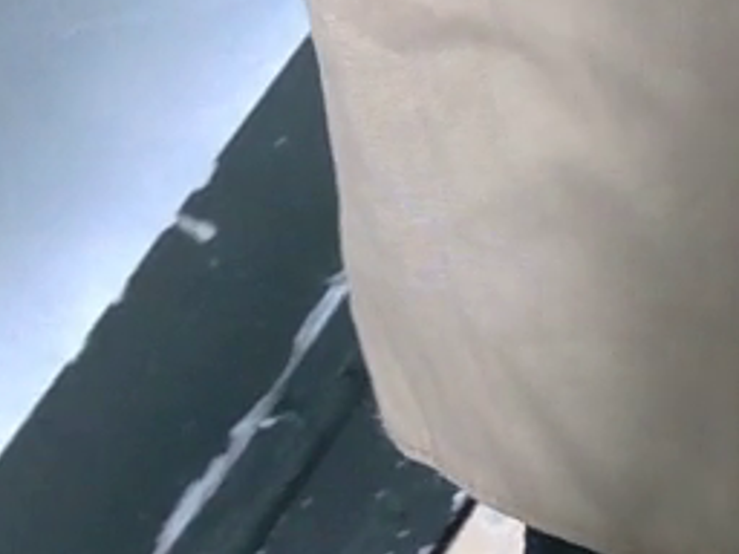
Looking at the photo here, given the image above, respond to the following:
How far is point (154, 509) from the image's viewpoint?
14.01 inches

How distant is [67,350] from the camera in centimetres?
36.5

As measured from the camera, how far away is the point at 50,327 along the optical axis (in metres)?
0.367

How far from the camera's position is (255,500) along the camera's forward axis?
1.171 feet

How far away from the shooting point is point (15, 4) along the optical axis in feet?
1.264

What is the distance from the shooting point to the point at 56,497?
0.357 meters

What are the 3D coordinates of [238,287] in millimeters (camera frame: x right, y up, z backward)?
(-35, -4, -367)

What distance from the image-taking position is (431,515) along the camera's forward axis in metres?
0.356

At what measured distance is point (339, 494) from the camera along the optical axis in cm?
35.7

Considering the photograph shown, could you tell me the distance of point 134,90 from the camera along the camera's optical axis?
14.93 inches
